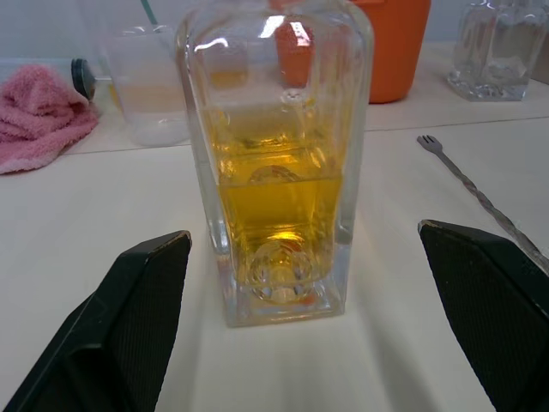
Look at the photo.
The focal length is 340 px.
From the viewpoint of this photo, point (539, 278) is 6.3 centimeters away.
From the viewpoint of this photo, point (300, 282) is 14.2 centimeters away.
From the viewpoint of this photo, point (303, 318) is 14.4 centimeters away.
